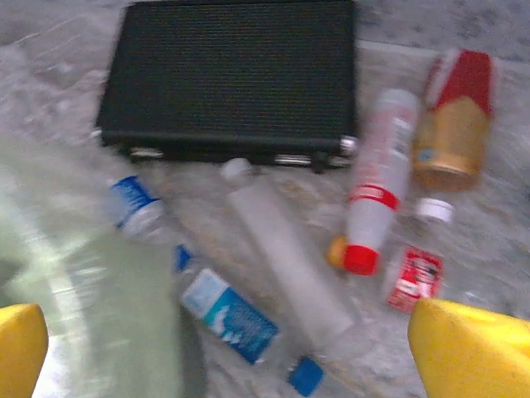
Prompt: The red cap, left of the hand or right of it?
Response: right

Prompt: how far in front of the tool tip is the case, along the approach
Response: ~38.1 cm

Prompt: What is the depth gap between the gripper fingertips and the red cap, along the approach direction only?
Response: ~20.1 cm

